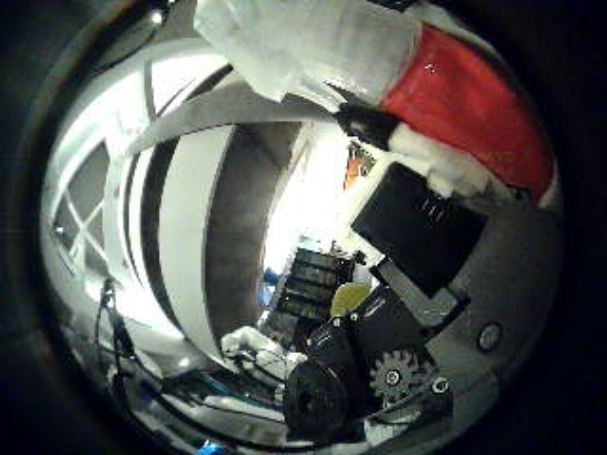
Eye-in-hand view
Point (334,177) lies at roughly 495.4 cm from the camera.
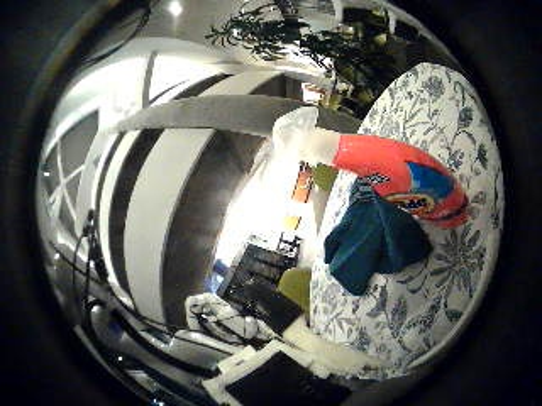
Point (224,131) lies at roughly 200.0 cm from the camera.
